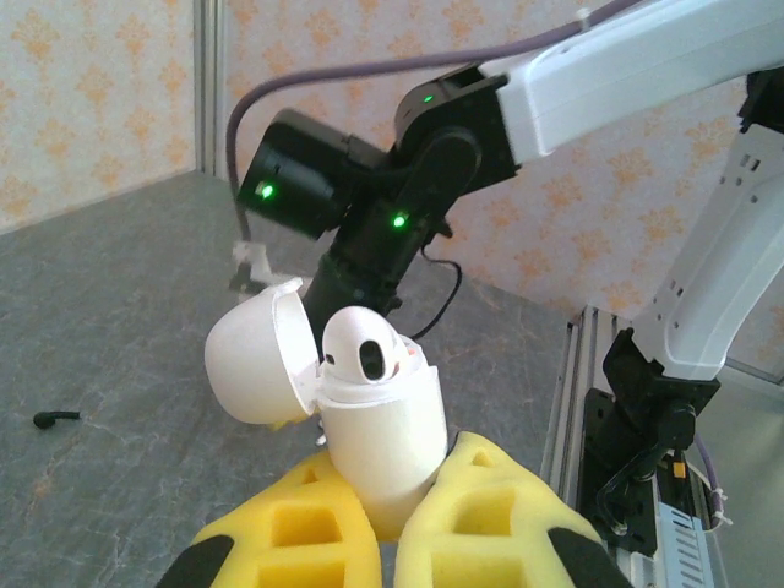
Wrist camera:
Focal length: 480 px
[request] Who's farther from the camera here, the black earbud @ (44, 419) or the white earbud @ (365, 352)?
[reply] Checking the black earbud @ (44, 419) against the white earbud @ (365, 352), the farther from the camera turns out to be the black earbud.
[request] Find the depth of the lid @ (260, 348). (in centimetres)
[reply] Relative to the camera, the lid @ (260, 348) sits at a depth of 7.2 centimetres.
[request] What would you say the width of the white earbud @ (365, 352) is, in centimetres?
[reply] In reality, the white earbud @ (365, 352) is 1.3 centimetres wide.
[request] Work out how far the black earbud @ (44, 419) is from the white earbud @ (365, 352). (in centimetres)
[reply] The distance separating the black earbud @ (44, 419) and the white earbud @ (365, 352) is roughly 43.9 centimetres.
